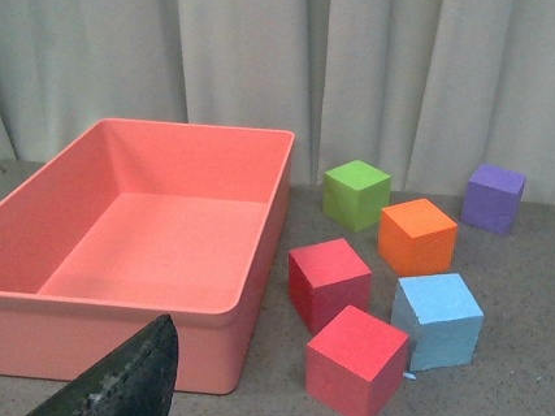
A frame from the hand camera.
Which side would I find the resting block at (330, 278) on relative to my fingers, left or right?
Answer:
left
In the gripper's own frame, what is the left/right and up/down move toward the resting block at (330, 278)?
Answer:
left: 0.018 meters; down: 0.195 meters
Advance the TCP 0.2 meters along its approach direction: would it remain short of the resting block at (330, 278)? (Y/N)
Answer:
Y
